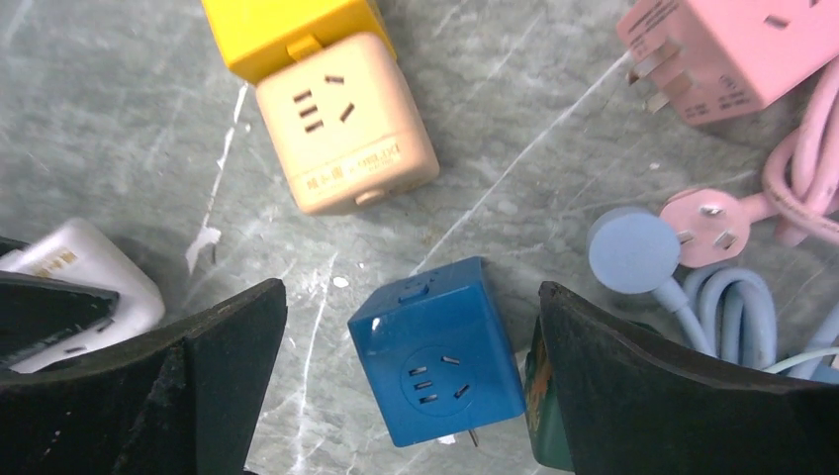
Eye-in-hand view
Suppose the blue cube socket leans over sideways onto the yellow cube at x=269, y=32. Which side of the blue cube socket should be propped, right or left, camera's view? left
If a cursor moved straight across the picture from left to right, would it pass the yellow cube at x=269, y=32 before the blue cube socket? yes
